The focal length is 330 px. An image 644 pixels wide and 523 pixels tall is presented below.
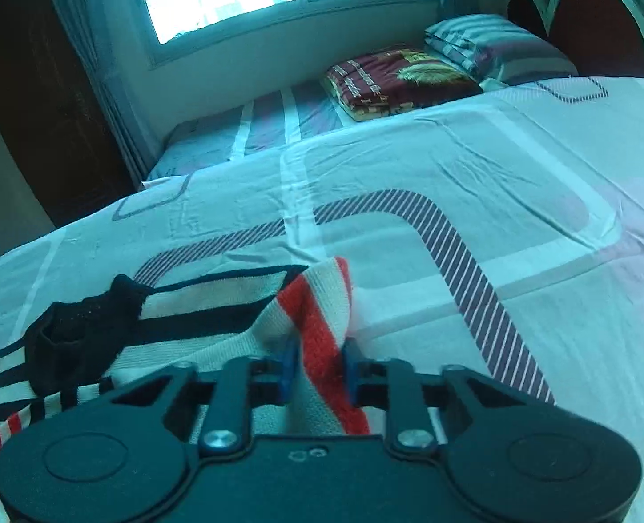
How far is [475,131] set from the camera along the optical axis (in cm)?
29.3

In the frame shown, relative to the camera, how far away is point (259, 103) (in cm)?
149.1

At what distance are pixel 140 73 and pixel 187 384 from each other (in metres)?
1.874

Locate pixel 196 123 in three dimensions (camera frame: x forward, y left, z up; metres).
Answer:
(1.502, 0.641, 0.706)

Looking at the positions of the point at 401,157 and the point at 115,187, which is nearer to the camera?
the point at 401,157

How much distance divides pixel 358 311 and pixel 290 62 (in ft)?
5.486

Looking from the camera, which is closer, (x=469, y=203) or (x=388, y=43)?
(x=469, y=203)

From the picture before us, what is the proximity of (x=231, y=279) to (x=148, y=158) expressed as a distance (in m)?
1.675

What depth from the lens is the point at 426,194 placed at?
0.242 meters

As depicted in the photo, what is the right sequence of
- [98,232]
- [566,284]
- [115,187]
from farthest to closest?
[115,187]
[98,232]
[566,284]

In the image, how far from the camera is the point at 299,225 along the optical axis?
251 mm

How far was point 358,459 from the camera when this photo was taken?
0.171 feet

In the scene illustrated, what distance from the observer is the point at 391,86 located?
97.0cm

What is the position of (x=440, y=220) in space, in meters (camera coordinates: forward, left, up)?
(0.219, -0.083, 0.029)

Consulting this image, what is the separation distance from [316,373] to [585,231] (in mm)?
207

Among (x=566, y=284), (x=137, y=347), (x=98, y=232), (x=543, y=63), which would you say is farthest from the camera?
(x=543, y=63)

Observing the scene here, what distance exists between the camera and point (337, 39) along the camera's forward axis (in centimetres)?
141.9

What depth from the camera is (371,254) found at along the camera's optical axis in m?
0.212

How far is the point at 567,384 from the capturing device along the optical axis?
0.121m

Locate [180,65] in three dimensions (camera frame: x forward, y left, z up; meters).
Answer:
(1.377, 0.730, 1.018)

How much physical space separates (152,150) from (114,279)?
160.2 cm

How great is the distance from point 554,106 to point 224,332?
0.420 metres

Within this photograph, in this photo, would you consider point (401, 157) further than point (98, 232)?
No
